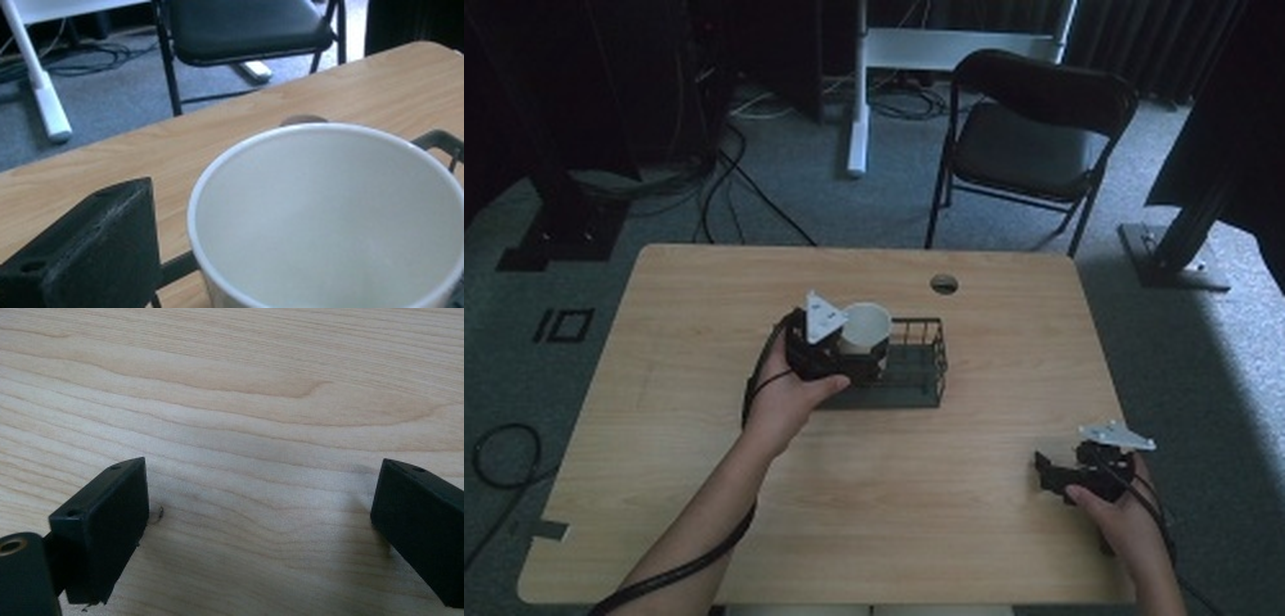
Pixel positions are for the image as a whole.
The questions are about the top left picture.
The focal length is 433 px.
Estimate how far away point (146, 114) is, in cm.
147.2
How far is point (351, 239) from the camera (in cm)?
15.6
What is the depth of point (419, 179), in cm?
13.1
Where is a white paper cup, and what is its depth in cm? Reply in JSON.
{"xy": [331, 249], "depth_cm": 16.1}
